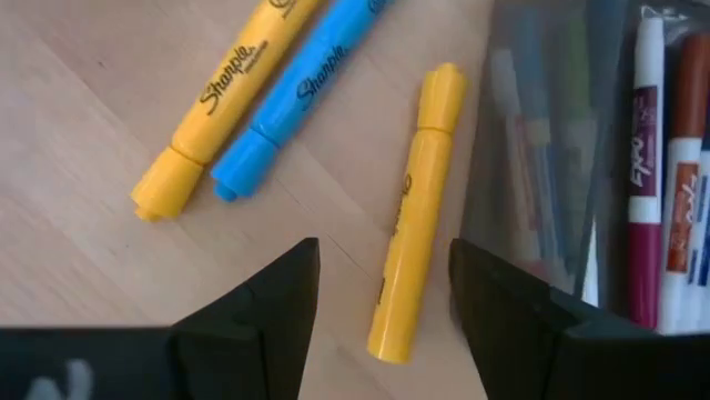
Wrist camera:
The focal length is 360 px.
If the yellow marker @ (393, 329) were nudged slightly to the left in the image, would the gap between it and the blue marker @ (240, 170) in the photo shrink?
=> yes
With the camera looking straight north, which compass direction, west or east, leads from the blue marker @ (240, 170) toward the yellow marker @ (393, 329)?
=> east
